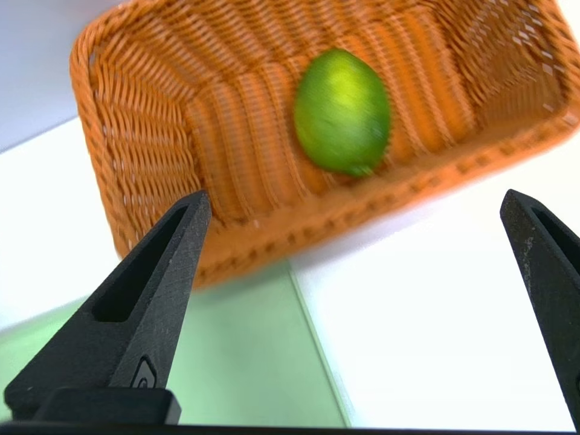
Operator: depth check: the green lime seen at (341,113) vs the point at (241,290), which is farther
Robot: the point at (241,290)
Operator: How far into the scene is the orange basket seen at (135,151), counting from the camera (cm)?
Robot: 29.1 centimetres
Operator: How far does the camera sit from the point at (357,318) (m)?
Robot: 0.299 metres
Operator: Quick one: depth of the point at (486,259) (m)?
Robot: 0.283 metres
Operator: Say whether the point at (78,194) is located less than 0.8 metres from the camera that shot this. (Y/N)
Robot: Y
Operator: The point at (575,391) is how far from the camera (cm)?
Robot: 7.7 centimetres
